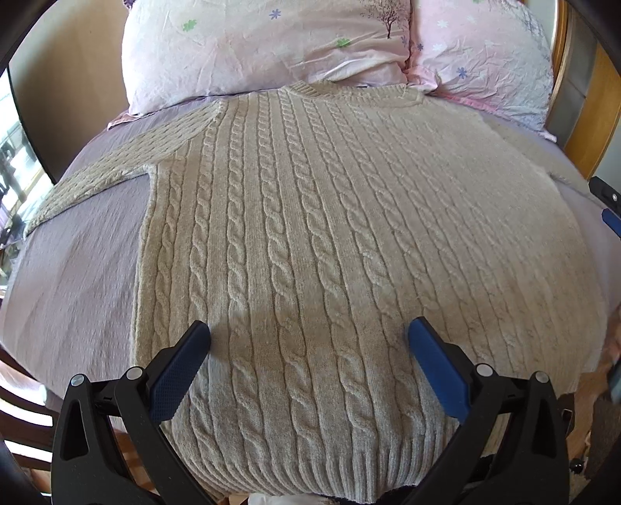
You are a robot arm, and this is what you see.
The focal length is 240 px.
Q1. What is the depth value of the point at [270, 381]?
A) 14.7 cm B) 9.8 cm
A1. B

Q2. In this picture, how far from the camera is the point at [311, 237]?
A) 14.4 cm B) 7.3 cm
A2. A

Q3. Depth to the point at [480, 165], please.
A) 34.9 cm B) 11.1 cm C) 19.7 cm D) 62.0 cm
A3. C

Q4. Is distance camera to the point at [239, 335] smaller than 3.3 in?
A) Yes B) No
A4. B

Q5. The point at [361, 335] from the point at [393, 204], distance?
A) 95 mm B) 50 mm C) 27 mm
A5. A

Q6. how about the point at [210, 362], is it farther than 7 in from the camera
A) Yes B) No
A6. B

